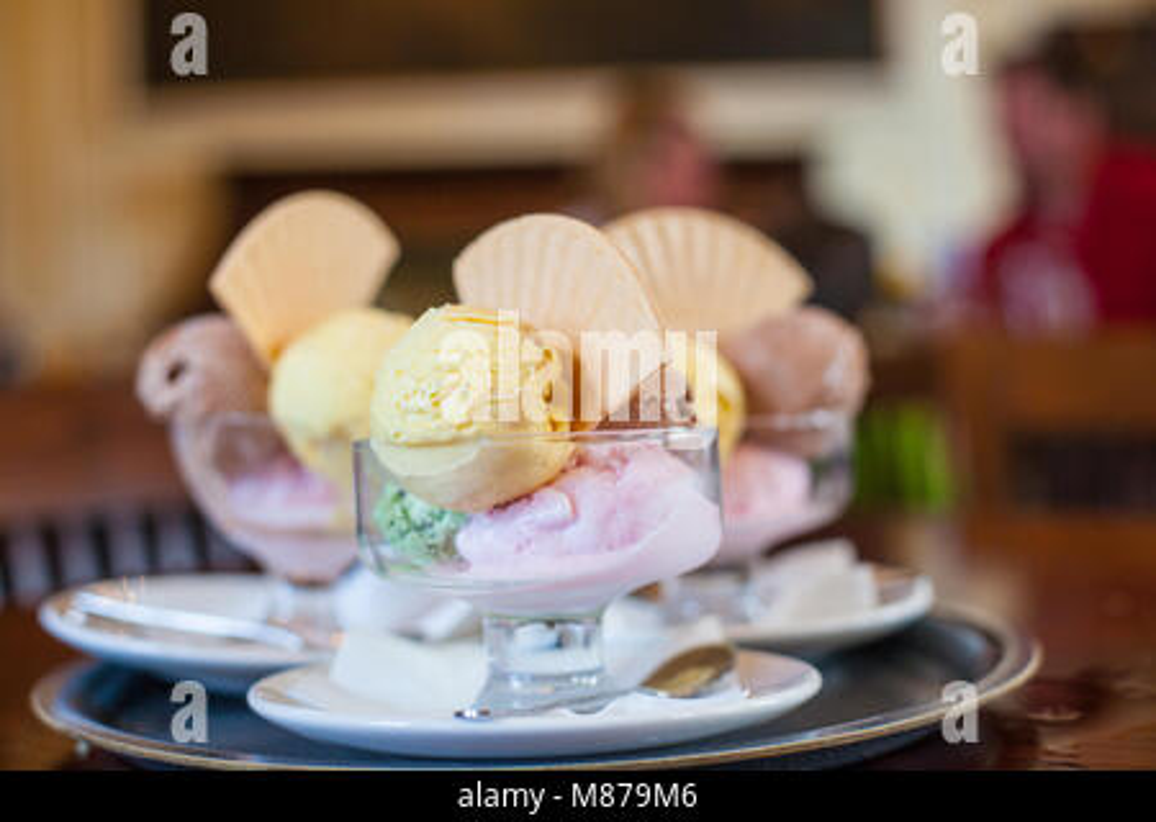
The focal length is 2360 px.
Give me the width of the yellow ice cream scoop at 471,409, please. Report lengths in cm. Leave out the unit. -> 5.4
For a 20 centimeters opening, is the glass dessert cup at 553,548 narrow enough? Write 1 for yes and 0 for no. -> 1
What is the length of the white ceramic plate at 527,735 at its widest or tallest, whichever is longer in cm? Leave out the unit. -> 14.8
